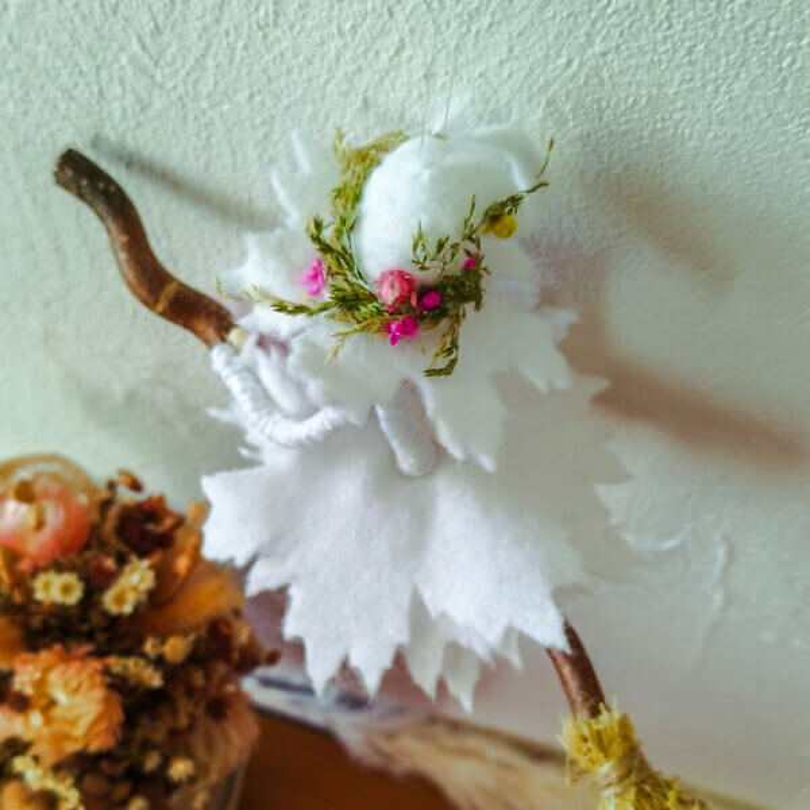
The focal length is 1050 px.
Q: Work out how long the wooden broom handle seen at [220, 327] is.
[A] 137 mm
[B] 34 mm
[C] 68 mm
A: [A]
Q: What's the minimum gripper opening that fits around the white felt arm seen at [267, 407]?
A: 6 mm
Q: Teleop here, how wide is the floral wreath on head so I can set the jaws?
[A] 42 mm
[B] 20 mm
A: [A]
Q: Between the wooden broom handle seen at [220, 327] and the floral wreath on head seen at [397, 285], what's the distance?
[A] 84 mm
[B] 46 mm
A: [B]
